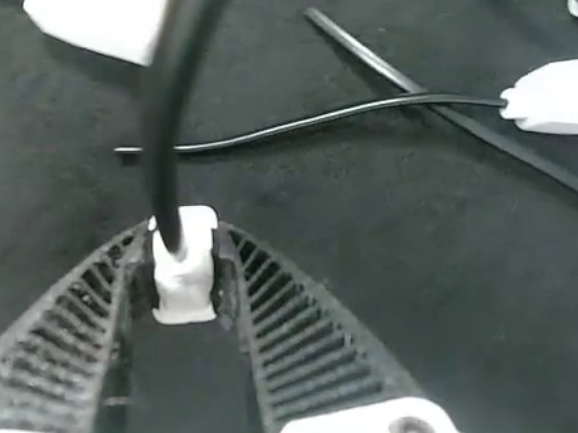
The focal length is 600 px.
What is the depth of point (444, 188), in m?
0.201
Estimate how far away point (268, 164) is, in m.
0.207
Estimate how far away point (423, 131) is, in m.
0.207
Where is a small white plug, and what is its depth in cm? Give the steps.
Pixel: (181, 278)
Edge pixels: (154, 265), (213, 265)
Apparent size = 213 - 154 = 59 px
Physical size ≈ 1.2 cm
Distance from the camera = focal length · physical size / apparent size = 600 · 1.2 / 59 = 12.2 cm
